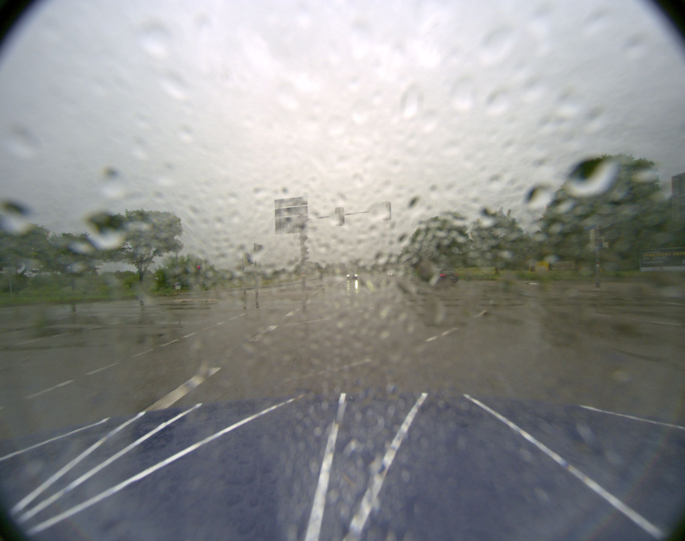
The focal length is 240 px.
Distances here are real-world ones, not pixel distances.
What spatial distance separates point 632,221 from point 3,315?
148 ft

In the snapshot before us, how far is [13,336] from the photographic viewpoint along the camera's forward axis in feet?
24.7

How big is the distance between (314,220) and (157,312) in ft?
33.8

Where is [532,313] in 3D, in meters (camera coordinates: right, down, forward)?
(6.33, 1.34, 8.04)

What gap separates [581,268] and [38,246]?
85678mm

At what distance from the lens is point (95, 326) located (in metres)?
8.64

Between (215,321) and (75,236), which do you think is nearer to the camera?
(215,321)

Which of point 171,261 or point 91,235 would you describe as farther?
point 171,261

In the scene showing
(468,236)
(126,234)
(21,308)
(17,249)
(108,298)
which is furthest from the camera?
(468,236)

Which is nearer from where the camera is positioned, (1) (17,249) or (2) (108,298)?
(2) (108,298)

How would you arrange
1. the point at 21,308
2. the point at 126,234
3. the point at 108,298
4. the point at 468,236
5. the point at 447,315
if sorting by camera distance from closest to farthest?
the point at 447,315, the point at 21,308, the point at 108,298, the point at 126,234, the point at 468,236

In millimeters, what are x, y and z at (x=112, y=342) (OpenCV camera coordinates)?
(-6097, 1832, 6343)

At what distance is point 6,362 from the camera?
5.11 metres

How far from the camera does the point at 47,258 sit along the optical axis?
2485 centimetres

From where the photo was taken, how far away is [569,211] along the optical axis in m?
24.2

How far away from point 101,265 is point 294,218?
92.2 ft

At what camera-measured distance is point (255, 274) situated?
1487cm

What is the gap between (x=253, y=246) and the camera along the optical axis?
14750 millimetres

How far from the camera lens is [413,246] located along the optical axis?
51239 millimetres

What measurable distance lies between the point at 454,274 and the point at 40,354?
21.8 metres

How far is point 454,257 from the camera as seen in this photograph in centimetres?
5026

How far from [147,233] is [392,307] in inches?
1088

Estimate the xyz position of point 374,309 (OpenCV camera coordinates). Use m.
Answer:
(1.26, 1.50, 9.88)
